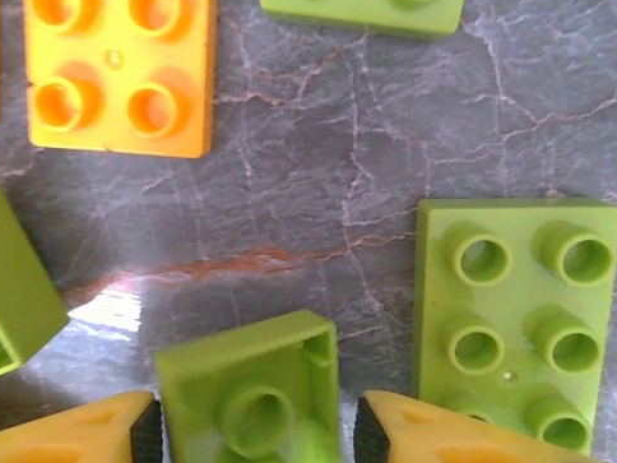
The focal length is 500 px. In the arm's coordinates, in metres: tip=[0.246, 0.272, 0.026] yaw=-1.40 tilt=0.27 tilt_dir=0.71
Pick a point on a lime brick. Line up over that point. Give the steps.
Lime brick: pixel (245, 389)
Spot straight below the gripper: (258, 412)
Gap right in the picture ~ -0.002 m
Gap up in the picture ~ 0.007 m
Picture right, in the arm's axes = (cos(yaw), sin(yaw)) = (cos(-1.40), sin(-1.40)) = (0.170, -0.985)
Picture up, in the arm's axes = (-sin(yaw), cos(yaw)) = (0.985, 0.170)
Move = gap right * picture right + gap up * picture up = -0.002 * (0.170, -0.985) + 0.007 * (0.985, 0.170) = (0.007, 0.003) m
Goal = tip + move = (0.246, 0.272) + (0.007, 0.003) = (0.253, 0.275) m
Length of the move = sqrt(0.007**2 + 0.003**2) = 0.008 m
Lined up before moving (within 0.02 m)? 0.008 < 0.02, so yes
